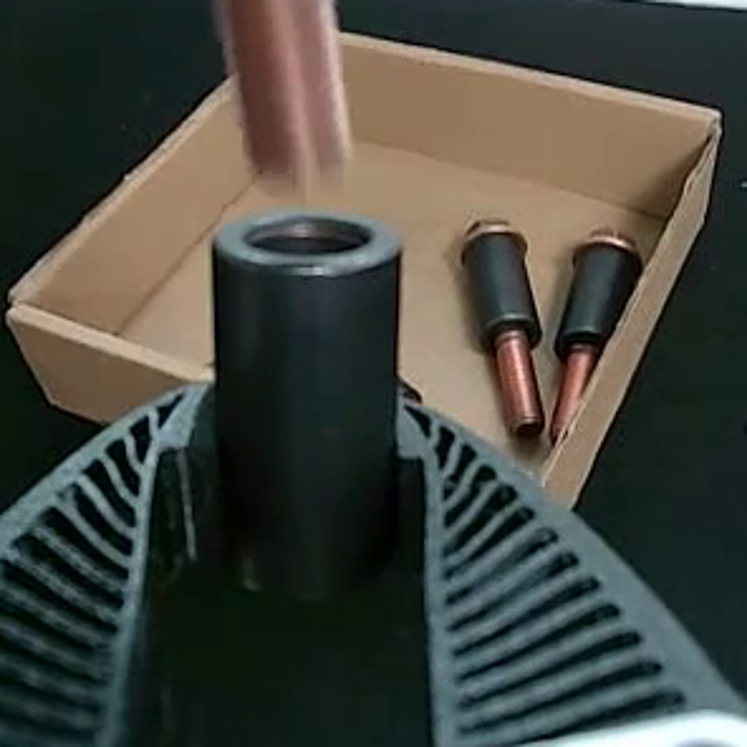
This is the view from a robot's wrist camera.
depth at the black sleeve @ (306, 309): 11 cm
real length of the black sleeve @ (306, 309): 4 cm
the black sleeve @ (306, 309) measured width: 2 cm
